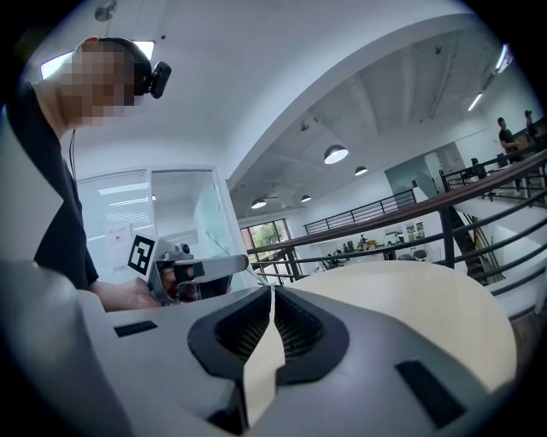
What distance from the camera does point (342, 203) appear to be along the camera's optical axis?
6.134 metres

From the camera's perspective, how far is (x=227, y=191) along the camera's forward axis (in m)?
1.865

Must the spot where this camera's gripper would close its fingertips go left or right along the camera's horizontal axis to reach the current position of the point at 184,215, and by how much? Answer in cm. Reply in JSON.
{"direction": "left", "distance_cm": 116.8}

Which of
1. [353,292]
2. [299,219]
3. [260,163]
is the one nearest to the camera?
[353,292]

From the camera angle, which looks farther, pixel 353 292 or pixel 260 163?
pixel 260 163

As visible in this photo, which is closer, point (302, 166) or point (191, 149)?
point (191, 149)

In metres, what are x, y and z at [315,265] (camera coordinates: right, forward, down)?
(2.506, 7.315, 2.701)

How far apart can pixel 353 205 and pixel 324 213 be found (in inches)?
64.42

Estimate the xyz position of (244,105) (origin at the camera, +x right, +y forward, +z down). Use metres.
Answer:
(-0.429, 1.470, -1.649)

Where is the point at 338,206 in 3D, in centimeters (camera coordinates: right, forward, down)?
(336.5, 627.2, -67.9)

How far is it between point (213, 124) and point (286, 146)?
2.350m

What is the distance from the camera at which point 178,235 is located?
139.9cm

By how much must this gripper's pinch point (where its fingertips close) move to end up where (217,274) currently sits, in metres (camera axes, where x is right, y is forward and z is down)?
(-0.070, 0.055, 0.022)

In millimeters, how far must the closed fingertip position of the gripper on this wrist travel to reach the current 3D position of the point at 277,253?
6242

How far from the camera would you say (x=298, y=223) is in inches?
297.10

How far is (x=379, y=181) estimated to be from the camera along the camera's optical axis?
4.714 meters

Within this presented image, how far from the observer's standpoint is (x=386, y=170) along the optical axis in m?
4.395

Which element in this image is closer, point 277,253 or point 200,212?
point 200,212

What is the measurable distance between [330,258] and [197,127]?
2.718 m

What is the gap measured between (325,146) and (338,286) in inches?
191.80

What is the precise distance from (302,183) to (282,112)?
531.0 cm

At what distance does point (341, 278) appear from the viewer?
62.9 cm

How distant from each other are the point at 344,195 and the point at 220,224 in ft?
20.247

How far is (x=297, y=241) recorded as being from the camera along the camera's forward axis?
123.9 centimetres

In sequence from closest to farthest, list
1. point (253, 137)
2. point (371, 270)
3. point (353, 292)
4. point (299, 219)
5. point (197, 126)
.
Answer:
point (353, 292)
point (371, 270)
point (253, 137)
point (197, 126)
point (299, 219)

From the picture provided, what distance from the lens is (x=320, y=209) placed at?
23.009 feet

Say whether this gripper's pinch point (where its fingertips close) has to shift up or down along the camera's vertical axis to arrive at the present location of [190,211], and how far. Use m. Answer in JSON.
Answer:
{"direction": "up", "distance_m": 0.172}
